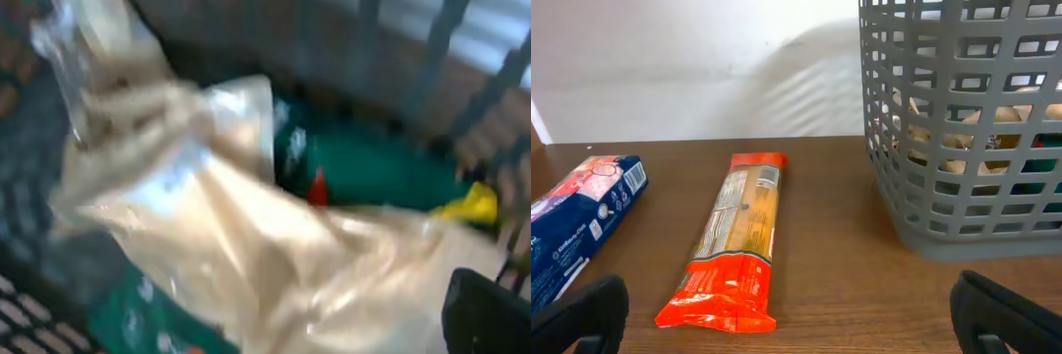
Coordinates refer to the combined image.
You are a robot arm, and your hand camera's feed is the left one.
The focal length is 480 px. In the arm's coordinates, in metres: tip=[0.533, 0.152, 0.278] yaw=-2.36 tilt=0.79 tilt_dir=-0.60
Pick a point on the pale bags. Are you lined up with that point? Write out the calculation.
Pale bags: at (227, 220)
Going straight down, the gripper lands at: (264, 290)
Gap right in the picture ≈ -0.018 m
Gap up in the picture ≈ 0.033 m
Picture right, in the arm's axes = (cos(yaw), sin(yaw)) = (cos(-2.36), sin(-2.36)) = (-0.710, -0.704)
Picture up, in the arm's axes = (-sin(yaw), cos(yaw)) = (0.704, -0.710)
Move = gap right · picture right + gap up · picture up = -0.018 · (-0.710, -0.704) + 0.033 · (0.704, -0.710) = (0.036, -0.011) m
Goal = tip + move = (0.533, 0.152) + (0.036, -0.011) = (0.569, 0.141) m
Length of the move = √(0.036² + (-0.011)²) = 0.038 m
Lined up (within 0.02 m)? 0.038 ≥ 0.02, so no
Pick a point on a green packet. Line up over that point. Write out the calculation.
Green packet: at (361, 169)
Going straight down, the gripper lands at: (264, 290)
Gap right in the picture ≈ 0.053 m
Gap up in the picture ≈ 0.067 m
Picture right, in the arm's axes = (cos(yaw), sin(yaw)) = (cos(-2.36), sin(-2.36)) = (-0.710, -0.704)
Picture up, in the arm's axes = (-sin(yaw), cos(yaw)) = (0.704, -0.710)
Move = gap right · picture right + gap up · picture up = 0.053 · (-0.710, -0.704) + 0.067 · (0.704, -0.710) = (0.010, -0.085) m
Goal = tip + move = (0.533, 0.152) + (0.010, -0.085) = (0.543, 0.067) m
Length of the move = √(0.010² + (-0.085)²) = 0.086 m
Lined up to begin with (within 0.02 m)? 0.086 ≥ 0.02, so no
